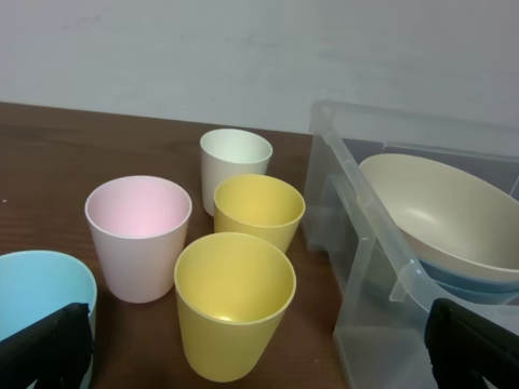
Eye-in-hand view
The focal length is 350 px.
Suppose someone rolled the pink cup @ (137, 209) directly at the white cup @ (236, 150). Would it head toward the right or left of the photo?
right

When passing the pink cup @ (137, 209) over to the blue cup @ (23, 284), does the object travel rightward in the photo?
no

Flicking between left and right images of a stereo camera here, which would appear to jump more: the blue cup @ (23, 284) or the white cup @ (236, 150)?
the blue cup

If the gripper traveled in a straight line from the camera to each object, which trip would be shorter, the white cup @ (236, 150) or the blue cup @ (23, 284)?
the blue cup

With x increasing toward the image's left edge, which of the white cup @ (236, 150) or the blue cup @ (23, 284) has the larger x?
the blue cup

